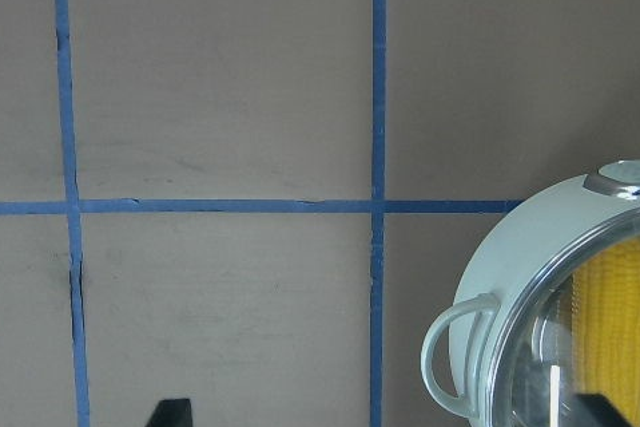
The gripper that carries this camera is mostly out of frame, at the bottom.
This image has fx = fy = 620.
Tell me the sideways distance I'd have to cover to line up with the lid. Reply in plain English. 7.1 in to the right.
Am I to the right of the corn, meaning I should slide left? Answer yes or no. no
I need the approach-axis distance from the fingertips to the corn. Reply in plain English. About 8.8 in along the axis.
If we only count the gripper's forward direction, how far is the lid from the fingertips? Reply in plain English. 8.7 in from the fingertips.
